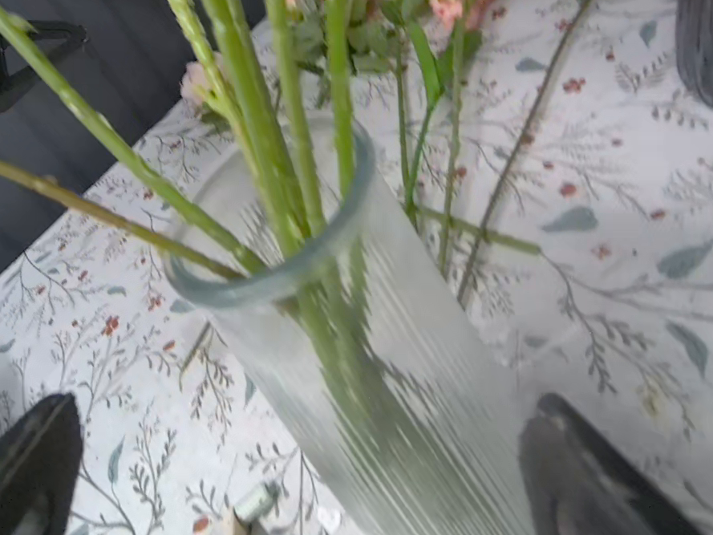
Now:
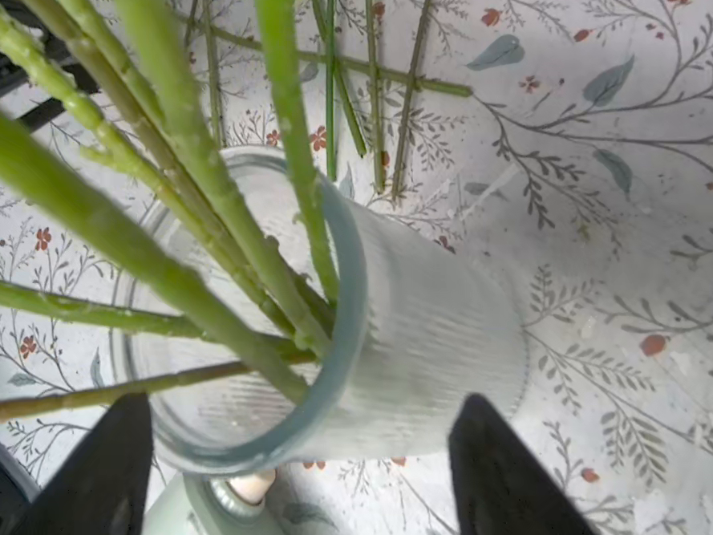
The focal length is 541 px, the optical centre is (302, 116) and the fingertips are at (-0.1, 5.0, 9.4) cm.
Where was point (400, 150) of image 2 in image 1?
[461, 294]
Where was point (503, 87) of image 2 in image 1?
[573, 250]
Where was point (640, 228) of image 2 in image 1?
out of view
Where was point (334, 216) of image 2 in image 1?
[360, 149]
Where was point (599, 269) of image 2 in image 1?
[666, 447]
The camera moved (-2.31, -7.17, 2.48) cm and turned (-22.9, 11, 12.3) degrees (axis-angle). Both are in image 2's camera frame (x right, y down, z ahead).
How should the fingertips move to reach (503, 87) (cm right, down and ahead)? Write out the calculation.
Match in image 1: (573, 250)
Lens distortion: small, but non-square pixels can throw off triangulation
Depth ≈ 31.4 cm
Right of the camera = (x − centre x) × depth / focal length = (503 − 302) × 31.4 / 541 = 11.7 cm
Down from the camera = (y − centre y) × depth / focal length = (87 − 116) × 31.4 / 541 = -1.7 cm
From the fingertips = (right, down, depth) − fingertips = (11.7, -1.7, 31.4) − (-0.1, 5.0, 9.4) = (11.8, -6.7, 22.0) cm
Would closing now pinch that exact spot? no
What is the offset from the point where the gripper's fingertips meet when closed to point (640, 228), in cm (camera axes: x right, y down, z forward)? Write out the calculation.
Match in image 1: out of view, so can't triangulate
Depth ≈ 25.9 cm
Right of the camera ≈ 16.3 cm
Down from the camera ≈ 5.1 cm
From the fingertips = (right, down, depth) − fingertips = (16.3, 5.1, 25.9) − (-0.1, 5.0, 9.4) = (16.4, 0.1, 16.5) cm
Would closing now pinch that exact spot? no
